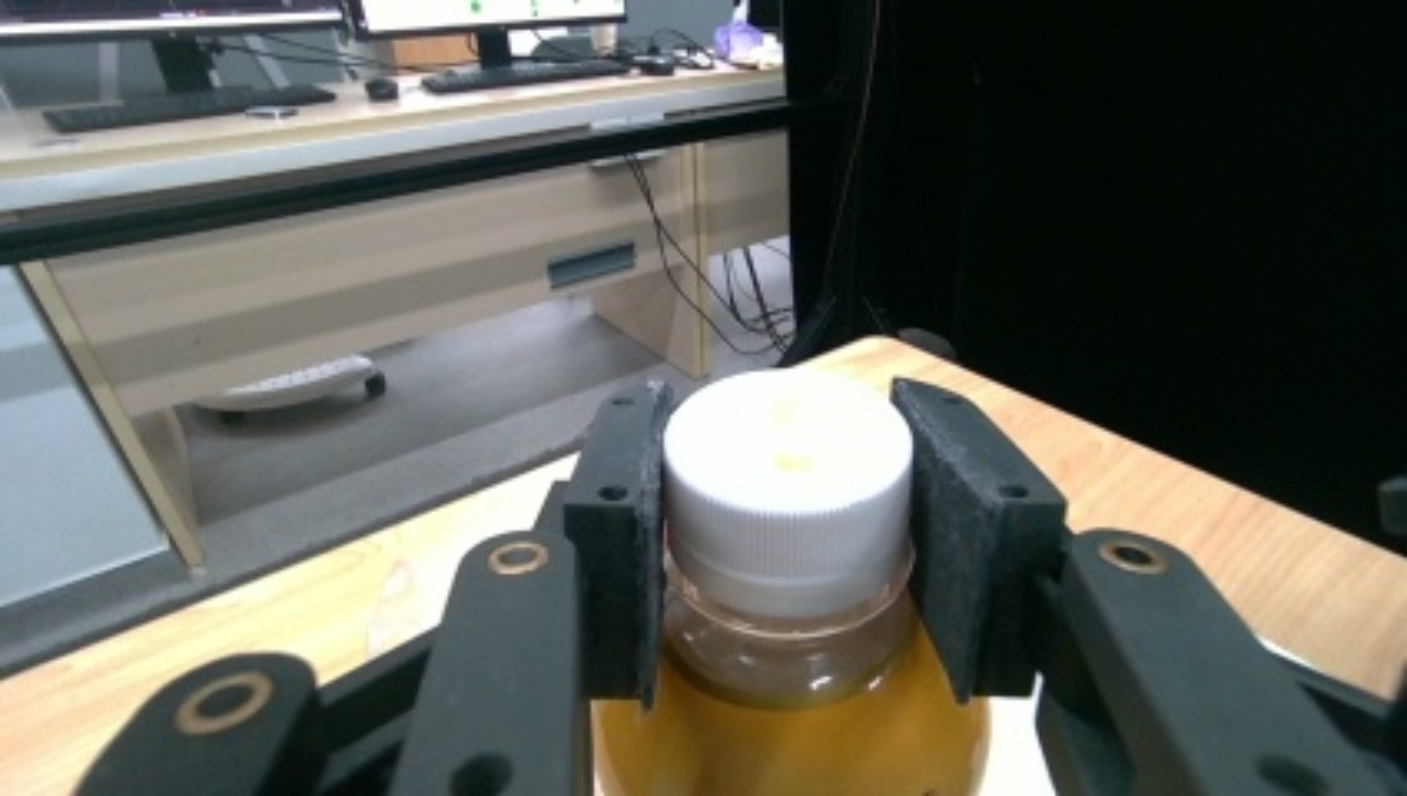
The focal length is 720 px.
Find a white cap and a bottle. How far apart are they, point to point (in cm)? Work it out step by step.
White cap: pixel (788, 442), depth ~ 8.9 cm
Bottle: pixel (808, 708), depth ~ 8.5 cm
Gap in the image plane ~ 3.1 cm
Depth gap = 8.9 - 8.5 = 0.4 cm
Total distance = sqrt(gap in the image plane**2 + depth gap**2) = sqrt(3.1**2 + 0.4**2) = 3.1 cm
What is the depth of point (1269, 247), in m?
1.096
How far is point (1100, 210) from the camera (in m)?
1.301
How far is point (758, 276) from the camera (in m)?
2.017
